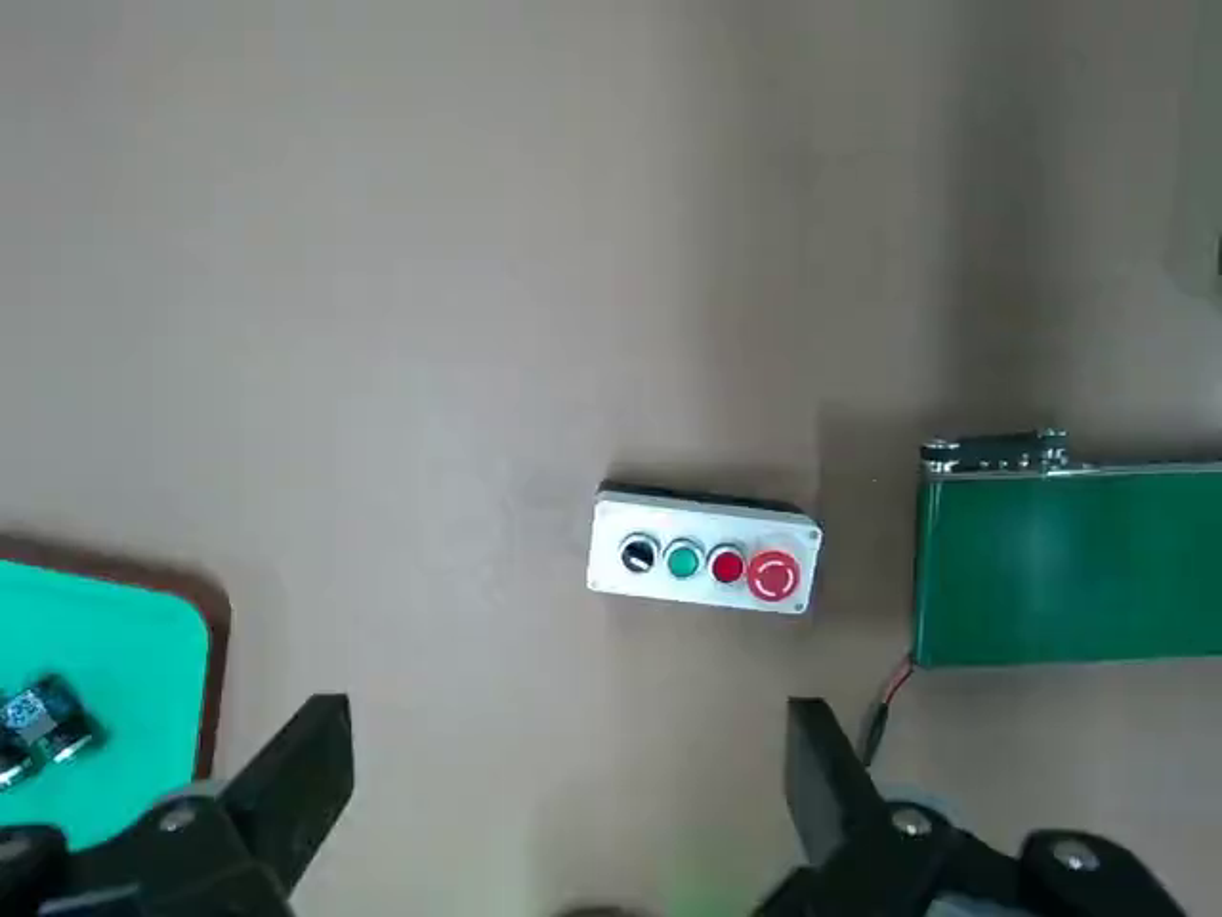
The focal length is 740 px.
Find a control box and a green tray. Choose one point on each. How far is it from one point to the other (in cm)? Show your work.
Control box: at (701, 549), depth ~ 55.5 cm
Green tray: at (128, 648), depth ~ 63.2 cm
Offset across the image ~ 49.2 cm
Depth offset = 63.2 - 55.5 = 7.7 cm
Distance = sqrt(offset across the image**2 + depth offset**2) = sqrt(49.2**2 + 7.7**2) = 49.8 cm
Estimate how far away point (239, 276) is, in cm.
57.8
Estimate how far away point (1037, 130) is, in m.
0.561
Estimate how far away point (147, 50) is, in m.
0.544
